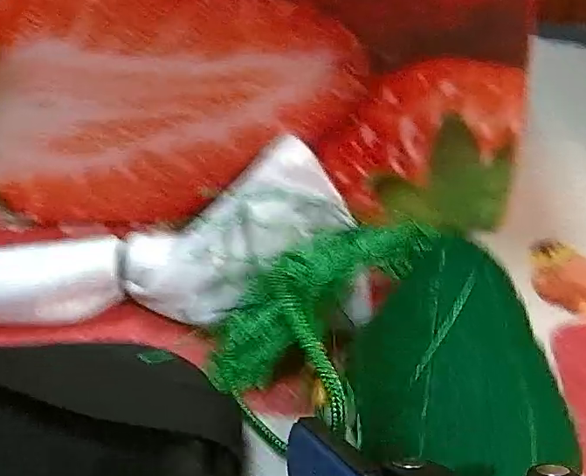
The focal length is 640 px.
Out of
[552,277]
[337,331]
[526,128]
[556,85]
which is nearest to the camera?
[337,331]

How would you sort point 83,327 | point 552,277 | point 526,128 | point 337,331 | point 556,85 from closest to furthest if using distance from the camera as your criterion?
point 337,331 < point 83,327 < point 552,277 < point 526,128 < point 556,85

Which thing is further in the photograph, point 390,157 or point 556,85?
point 556,85

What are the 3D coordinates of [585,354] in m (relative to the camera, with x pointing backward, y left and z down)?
(-0.208, -0.104, 0.037)

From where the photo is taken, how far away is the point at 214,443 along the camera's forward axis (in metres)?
0.167

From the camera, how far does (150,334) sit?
0.215 metres

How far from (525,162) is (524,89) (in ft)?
0.299

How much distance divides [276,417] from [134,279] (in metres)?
0.069

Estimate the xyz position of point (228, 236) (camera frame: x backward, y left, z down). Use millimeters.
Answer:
(-217, 22, -1)

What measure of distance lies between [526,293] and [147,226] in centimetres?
15.4

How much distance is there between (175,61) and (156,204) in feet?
0.208

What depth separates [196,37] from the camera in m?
0.220

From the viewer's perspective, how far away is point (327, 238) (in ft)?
0.683

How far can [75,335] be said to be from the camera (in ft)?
0.709

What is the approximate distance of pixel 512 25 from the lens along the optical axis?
0.213m

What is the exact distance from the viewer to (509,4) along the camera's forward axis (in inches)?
8.20

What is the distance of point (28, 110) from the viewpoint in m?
0.237

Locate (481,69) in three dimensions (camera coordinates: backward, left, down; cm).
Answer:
(-22.3, -7.0, -6.0)

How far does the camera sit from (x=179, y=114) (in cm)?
23.7

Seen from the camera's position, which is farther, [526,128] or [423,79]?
[526,128]

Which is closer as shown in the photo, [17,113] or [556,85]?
[17,113]

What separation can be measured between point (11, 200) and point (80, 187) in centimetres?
3.4

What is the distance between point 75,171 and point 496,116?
167 mm
